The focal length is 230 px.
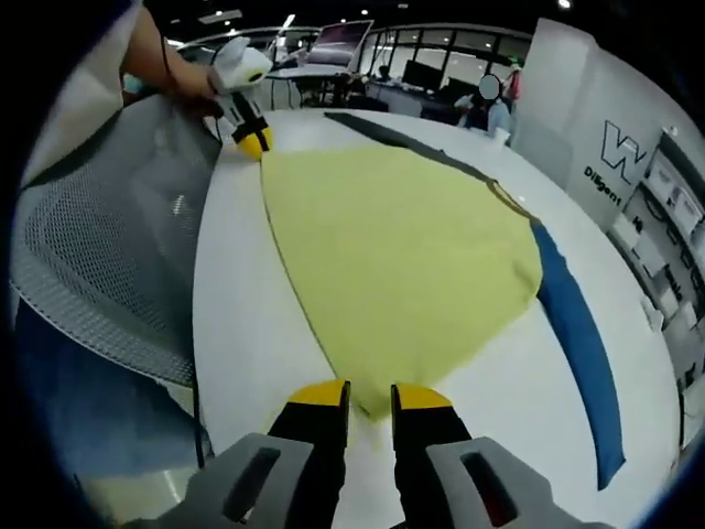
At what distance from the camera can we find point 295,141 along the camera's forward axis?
36.6 centimetres

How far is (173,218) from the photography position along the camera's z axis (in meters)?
0.172

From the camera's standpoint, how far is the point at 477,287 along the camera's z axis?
0.206m

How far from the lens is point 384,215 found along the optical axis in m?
0.247

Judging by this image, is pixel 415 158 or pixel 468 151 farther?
pixel 468 151

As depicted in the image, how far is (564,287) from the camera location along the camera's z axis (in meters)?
0.241

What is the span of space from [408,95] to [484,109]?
768 mm

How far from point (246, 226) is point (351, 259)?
113 millimetres

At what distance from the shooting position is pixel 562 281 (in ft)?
0.809

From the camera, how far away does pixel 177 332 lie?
126mm

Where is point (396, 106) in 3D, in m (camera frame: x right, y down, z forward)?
(0.320, -1.805, 2.008)

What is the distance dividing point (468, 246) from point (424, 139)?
0.414 metres

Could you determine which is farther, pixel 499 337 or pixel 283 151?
pixel 283 151

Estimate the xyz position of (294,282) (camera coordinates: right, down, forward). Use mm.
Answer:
(-55, 6, 175)

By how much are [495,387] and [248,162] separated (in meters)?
0.410

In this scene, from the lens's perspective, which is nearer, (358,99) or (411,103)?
(411,103)

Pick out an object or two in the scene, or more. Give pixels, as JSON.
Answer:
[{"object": "blue sleeve", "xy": [573, 331]}]

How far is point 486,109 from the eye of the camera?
1.551 m
